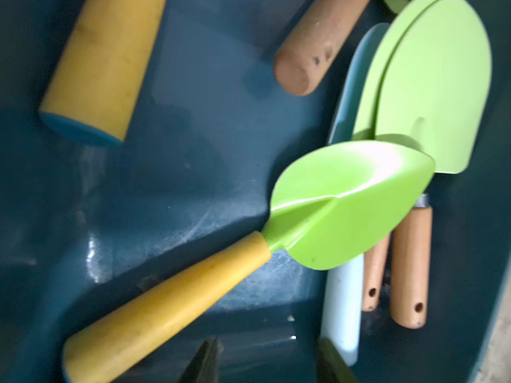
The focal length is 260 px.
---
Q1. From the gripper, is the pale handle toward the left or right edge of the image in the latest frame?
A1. left

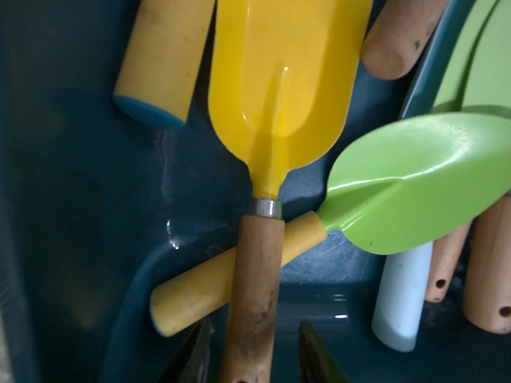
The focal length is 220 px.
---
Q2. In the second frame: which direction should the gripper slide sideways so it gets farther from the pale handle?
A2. left

